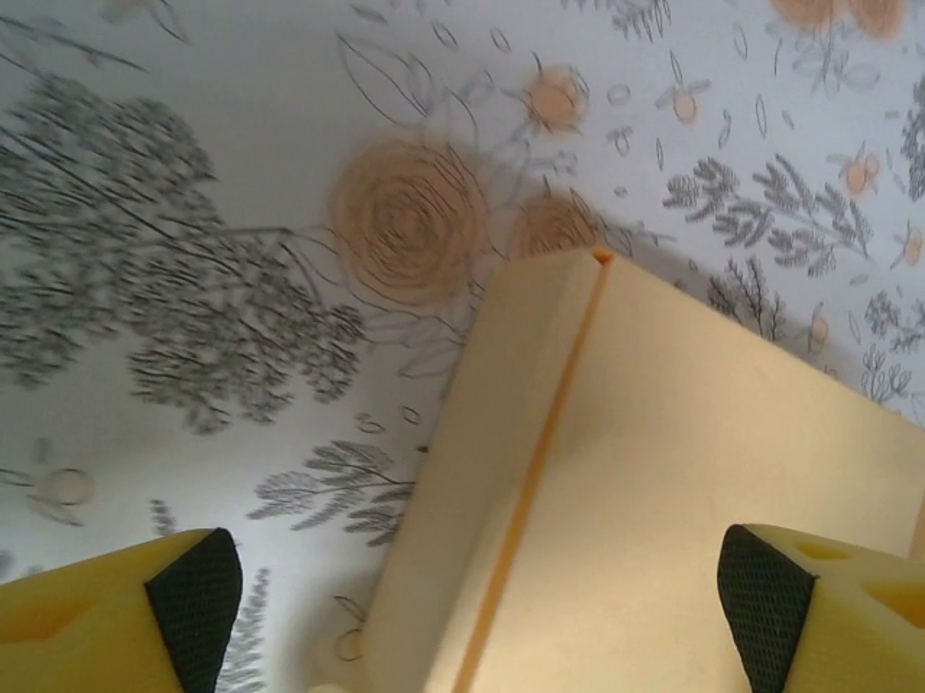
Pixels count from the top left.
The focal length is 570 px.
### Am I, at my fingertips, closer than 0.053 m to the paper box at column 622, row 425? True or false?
true

